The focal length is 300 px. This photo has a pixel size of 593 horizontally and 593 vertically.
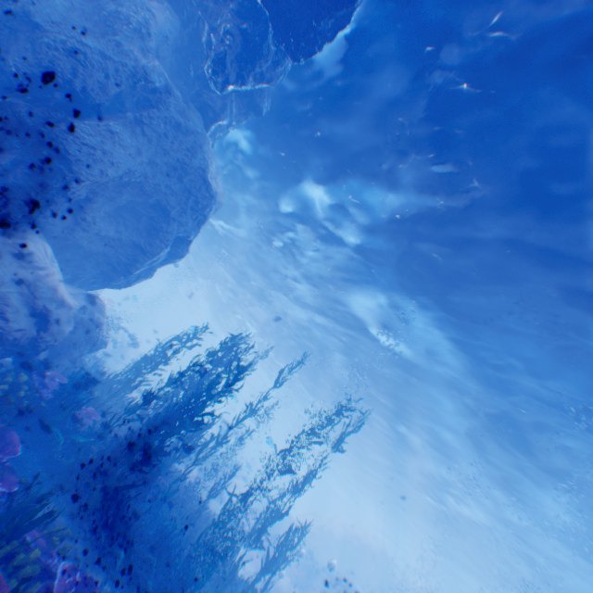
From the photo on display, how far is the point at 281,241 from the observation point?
17.8 meters

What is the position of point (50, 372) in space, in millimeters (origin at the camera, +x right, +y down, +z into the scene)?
(-7091, 2203, 8547)

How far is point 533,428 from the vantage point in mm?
12023

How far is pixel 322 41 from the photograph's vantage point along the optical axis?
26.3ft

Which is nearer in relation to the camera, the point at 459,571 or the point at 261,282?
the point at 261,282

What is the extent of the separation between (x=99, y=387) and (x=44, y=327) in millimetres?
5911

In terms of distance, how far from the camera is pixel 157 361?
12492 mm

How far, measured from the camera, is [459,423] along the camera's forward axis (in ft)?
50.7

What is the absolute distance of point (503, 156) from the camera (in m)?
7.55

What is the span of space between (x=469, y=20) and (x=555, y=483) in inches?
680

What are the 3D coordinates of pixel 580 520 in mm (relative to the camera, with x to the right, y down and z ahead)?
(12556, 9893, 13109)

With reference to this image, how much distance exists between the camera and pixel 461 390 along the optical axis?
13.8 metres

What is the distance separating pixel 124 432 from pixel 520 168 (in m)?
16.5

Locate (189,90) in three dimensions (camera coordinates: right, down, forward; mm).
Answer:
(-3976, -7659, 11016)

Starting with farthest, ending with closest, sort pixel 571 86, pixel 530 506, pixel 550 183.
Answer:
pixel 530 506
pixel 550 183
pixel 571 86

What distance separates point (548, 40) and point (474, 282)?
6354 millimetres

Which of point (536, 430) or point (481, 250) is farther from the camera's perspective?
point (536, 430)

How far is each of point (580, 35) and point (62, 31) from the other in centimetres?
1231

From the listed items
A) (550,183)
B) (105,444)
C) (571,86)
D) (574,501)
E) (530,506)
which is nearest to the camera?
(571,86)

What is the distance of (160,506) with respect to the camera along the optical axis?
1049cm

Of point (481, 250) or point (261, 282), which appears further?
point (261, 282)

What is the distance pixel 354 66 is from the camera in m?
8.91

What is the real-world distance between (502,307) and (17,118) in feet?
50.5
